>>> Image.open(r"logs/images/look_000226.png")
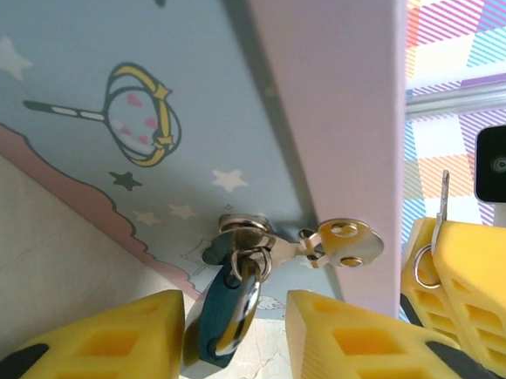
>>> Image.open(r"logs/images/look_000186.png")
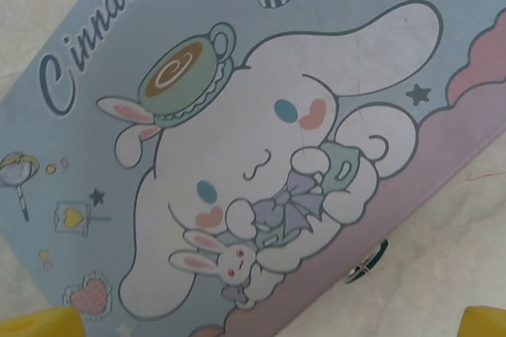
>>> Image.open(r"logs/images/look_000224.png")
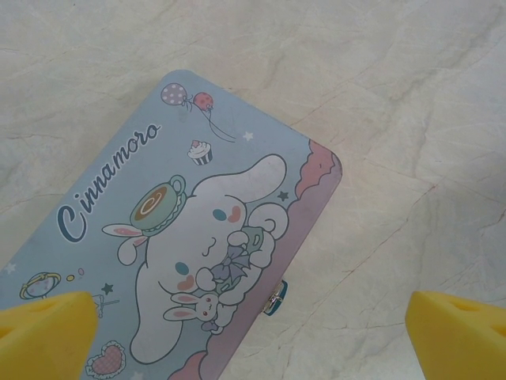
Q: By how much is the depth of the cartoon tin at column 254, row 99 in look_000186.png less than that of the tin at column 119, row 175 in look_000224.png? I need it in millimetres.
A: 67 mm.
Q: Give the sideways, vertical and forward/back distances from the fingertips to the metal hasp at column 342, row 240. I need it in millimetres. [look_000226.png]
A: 22 mm right, 29 mm up, 9 mm back.
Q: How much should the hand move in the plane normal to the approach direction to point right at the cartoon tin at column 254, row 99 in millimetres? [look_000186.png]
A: 5 mm left, 46 mm up.
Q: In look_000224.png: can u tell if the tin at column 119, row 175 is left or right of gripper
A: Left.
